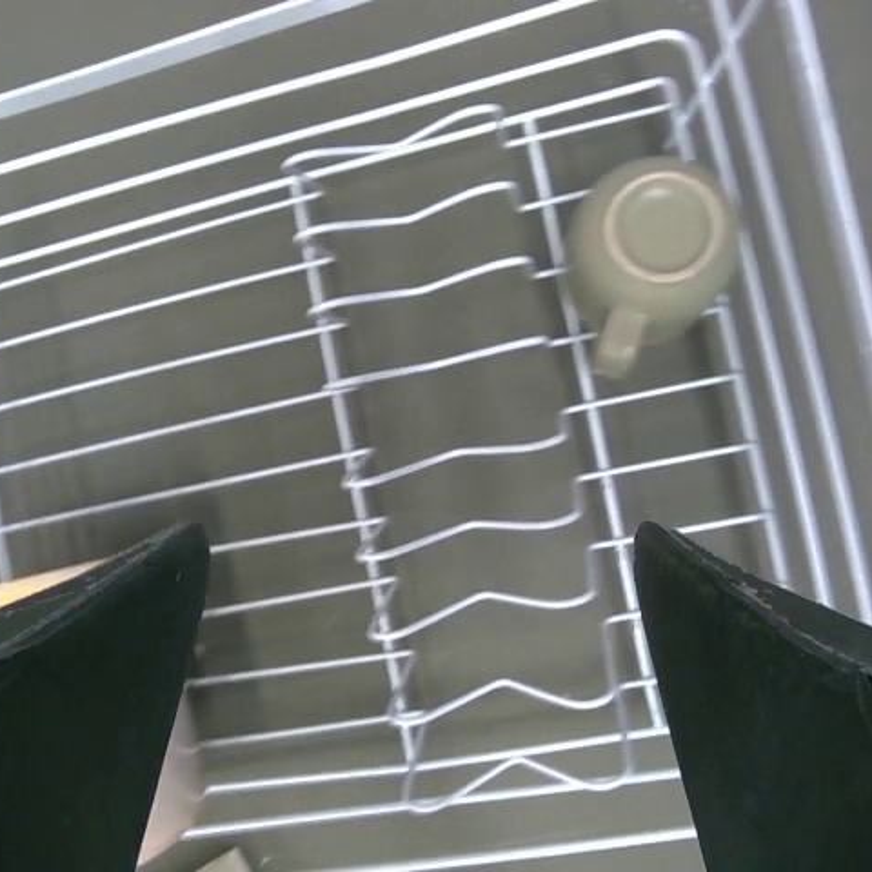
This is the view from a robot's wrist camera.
Question: Would a rightward sideways sweep of the gripper, in the camera's view, be the direction that could clip the beige-olive handled mug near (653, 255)?
Answer: yes

Question: Are both of these false from the camera's view: 'the beige-olive handled mug is right of the gripper' and 'the gripper is left of the beige-olive handled mug'?
Answer: no

